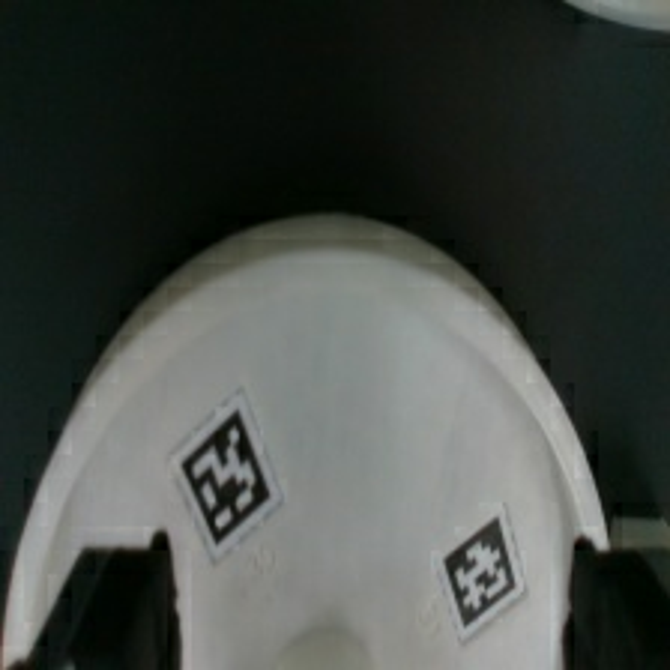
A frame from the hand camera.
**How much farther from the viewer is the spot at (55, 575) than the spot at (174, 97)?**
2.3 cm.

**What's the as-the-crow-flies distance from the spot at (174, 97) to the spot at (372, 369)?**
6.9 cm.

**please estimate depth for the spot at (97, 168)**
12.7 cm.

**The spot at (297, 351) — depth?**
13.9 cm.

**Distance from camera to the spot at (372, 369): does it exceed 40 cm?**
No.

